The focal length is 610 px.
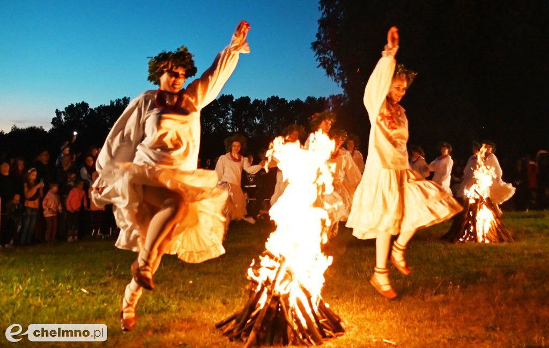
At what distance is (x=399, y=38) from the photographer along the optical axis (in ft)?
81.0

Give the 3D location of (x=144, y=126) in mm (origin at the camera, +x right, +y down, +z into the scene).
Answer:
(-1229, -451, 5746)

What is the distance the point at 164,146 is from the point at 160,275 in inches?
143

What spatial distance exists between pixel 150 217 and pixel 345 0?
2276 cm

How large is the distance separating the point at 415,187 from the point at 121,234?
314 centimetres

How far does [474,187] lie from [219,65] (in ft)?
25.0

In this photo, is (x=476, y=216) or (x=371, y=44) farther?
(x=371, y=44)

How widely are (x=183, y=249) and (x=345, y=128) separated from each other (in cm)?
2240

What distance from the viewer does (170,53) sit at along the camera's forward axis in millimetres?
5891

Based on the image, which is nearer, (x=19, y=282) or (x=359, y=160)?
(x=19, y=282)

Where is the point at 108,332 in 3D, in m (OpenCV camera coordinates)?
(-1.58, 1.51, 5.80)

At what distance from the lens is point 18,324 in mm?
6086

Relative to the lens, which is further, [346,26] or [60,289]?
[346,26]

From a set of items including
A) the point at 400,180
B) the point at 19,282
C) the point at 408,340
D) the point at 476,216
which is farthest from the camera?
the point at 476,216

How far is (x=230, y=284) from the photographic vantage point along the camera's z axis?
26.3ft

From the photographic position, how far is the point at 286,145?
19.4ft

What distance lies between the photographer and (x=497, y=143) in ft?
87.9

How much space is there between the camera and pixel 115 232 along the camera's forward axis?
47.9 ft

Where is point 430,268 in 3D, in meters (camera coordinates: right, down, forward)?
(2.32, 1.41, 9.05)

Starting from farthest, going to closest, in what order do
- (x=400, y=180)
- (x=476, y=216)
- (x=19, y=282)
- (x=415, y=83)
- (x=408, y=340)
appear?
(x=415, y=83), (x=476, y=216), (x=19, y=282), (x=400, y=180), (x=408, y=340)

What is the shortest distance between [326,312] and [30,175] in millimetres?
9279

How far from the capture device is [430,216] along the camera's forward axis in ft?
21.1

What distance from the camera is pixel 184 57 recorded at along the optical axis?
589 centimetres
